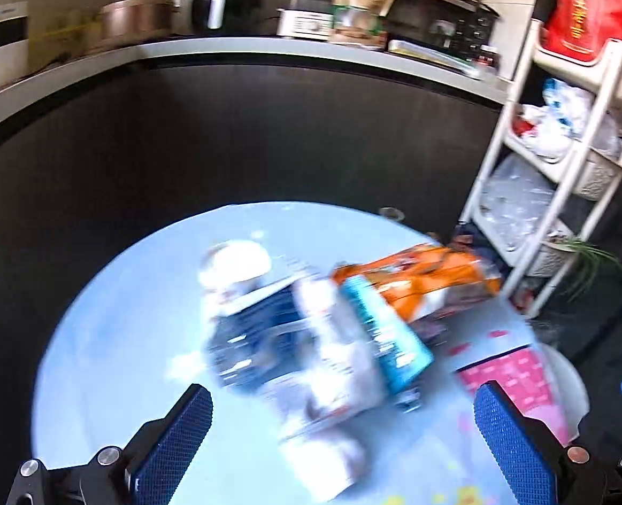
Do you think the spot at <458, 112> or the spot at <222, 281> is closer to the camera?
the spot at <222, 281>
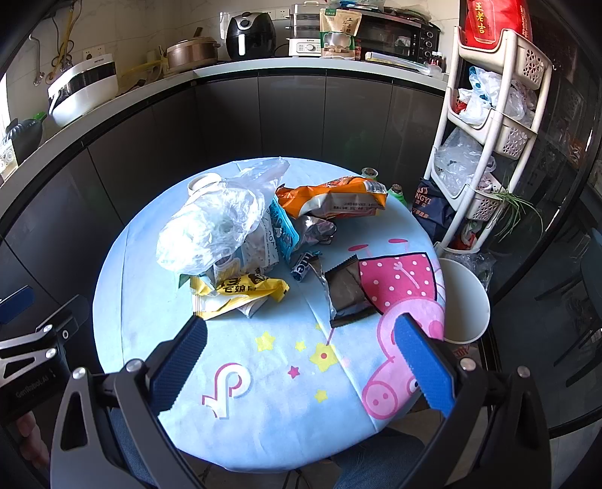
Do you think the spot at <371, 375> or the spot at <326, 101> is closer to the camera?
the spot at <371, 375>
